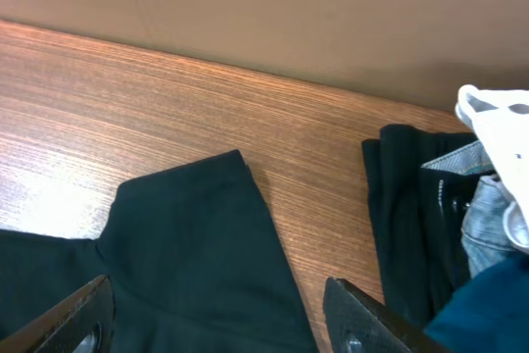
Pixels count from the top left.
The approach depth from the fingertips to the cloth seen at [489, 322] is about 4.7 centimeters.
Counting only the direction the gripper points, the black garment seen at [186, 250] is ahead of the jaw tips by 14.2 centimeters.
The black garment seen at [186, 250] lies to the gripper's left.
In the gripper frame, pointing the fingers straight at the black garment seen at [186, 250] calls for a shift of 3.4 centimeters left and 9.5 centimeters down.
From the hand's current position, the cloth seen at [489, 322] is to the right.
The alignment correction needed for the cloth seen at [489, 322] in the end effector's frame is 13.7 centimeters right and 6.7 centimeters down.
